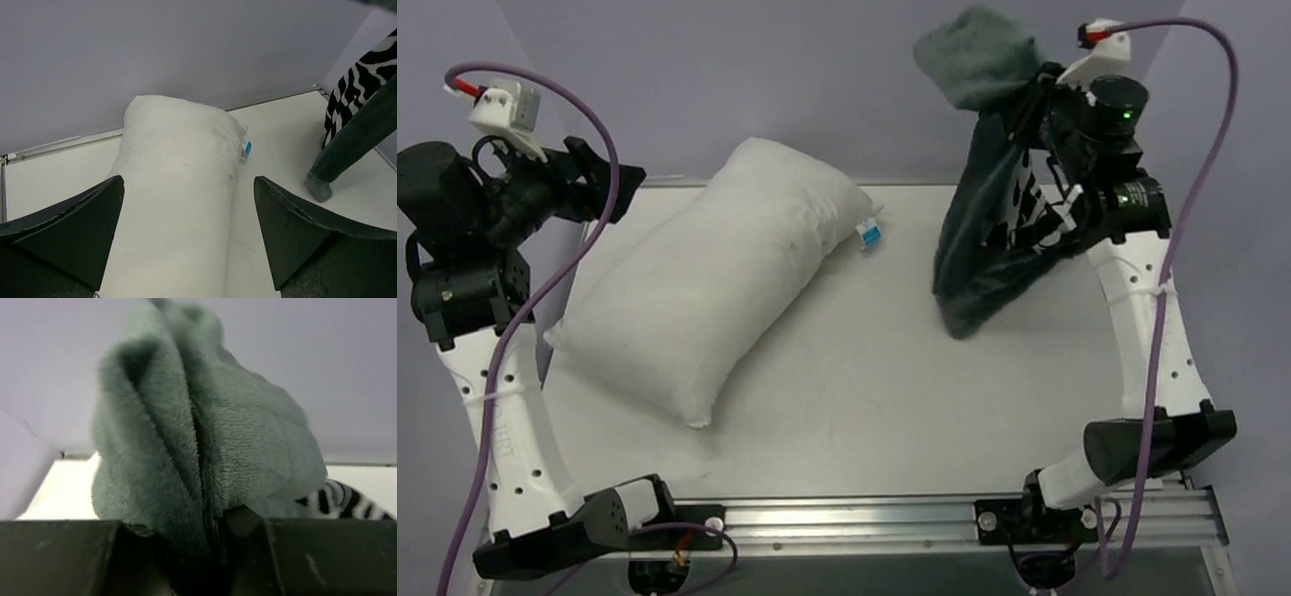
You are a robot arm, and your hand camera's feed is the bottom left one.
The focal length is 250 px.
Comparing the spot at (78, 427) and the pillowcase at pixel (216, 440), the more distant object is the spot at (78, 427).
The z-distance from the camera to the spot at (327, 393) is 46.9 centimetres.
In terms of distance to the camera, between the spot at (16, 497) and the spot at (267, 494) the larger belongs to the spot at (16, 497).
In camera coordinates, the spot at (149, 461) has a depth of 7.7 centimetres.
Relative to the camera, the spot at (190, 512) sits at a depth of 7.9 centimetres.
